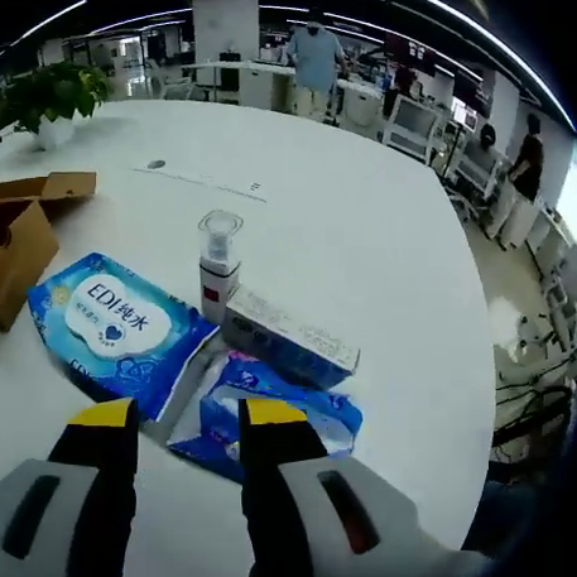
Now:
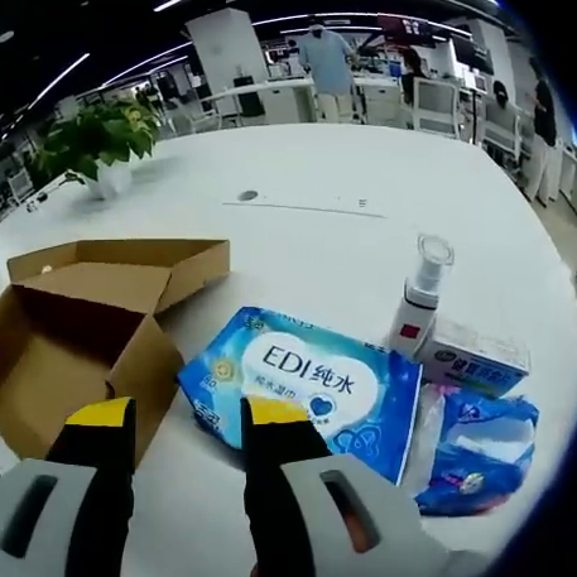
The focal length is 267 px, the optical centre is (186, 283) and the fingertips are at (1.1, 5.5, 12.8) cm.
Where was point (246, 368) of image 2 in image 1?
[74, 295]
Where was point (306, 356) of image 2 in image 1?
[119, 295]
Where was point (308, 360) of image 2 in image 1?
[119, 298]
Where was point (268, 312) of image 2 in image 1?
[107, 259]
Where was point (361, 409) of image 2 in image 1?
[146, 345]
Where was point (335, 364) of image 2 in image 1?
[138, 305]
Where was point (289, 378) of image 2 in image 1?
[100, 308]
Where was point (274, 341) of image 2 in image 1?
[102, 280]
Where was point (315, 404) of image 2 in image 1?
[108, 330]
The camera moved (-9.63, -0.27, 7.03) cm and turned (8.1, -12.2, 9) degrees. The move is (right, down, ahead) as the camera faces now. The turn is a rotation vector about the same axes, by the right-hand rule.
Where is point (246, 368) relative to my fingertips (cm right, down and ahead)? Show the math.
Match in image 1: (74, 295)
Lens distortion: too large to triangulate
Depth ≈ 19.3 cm
Right of the camera ≈ 4.6 cm
Down from the camera ≈ 6.5 cm
Offset = (right, down, depth) − fingertips = (4.6, 6.5, 19.3) − (1.1, 5.5, 12.8) = (3.5, 1.0, 6.5) cm
If I closed now, would that point be between the fingertips? no
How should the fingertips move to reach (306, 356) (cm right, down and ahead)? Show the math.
Match in image 1: (119, 295)
Lens distortion: too large to triangulate
Depth ≈ 18.3 cm
Right of the camera ≈ 9.1 cm
Down from the camera ≈ 5.6 cm
Offset = (right, down, depth) − fingertips = (9.1, 5.6, 18.3) − (1.1, 5.5, 12.8) = (8.0, 0.1, 5.5) cm
If I closed now, would that point be between the fingertips? no
